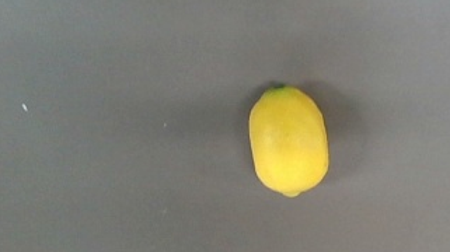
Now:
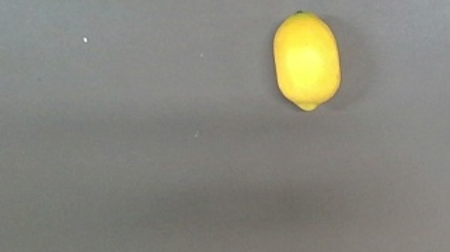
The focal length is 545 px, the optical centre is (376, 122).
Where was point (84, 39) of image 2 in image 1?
[24, 107]
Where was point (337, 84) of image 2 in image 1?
[324, 172]
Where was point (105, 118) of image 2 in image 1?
[58, 193]
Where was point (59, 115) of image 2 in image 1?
[4, 190]
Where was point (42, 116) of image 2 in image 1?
out of view
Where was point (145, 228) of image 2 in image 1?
out of view
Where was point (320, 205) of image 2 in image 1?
out of view
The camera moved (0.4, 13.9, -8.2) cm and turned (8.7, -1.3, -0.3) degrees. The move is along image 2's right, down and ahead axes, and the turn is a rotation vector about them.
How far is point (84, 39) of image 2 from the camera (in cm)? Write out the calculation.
Same point in image 1: (24, 107)
Lens distortion: small
Without the rotation = (24, 107) rotated by (-8.7, 1.3, 0.3) degrees = (39, 188)
Shift in y = 188 - 39 = 149 px
Pixels from centre = 188 - 122 = 66 px
Depth = (focal length * move down - pixels from centre * move ahead) / shift = (545 * 13.9 - 66 * (-8.2)) / 149 = (7575.5 - (-541.2)) / 149 = 8116.7 / 149 = 54.5 cm
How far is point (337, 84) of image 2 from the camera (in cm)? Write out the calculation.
Same point in image 1: (324, 172)
Lens distortion: small
Without the rotation = (324, 172) rotated by (-8.7, 1.3, 0.3) degrees = (335, 257)
Shift in y = 257 - 84 = 173 px
Pixels from centre = 257 - 122 = 135 px
Depth = (focal length * move down - pixels from centre * move ahead) / shift = (545 * 13.9 - 135 * (-8.2)) / 173 = (7575.5 - (-1107)) / 173 = 8682.5 / 173 = 50.2 cm
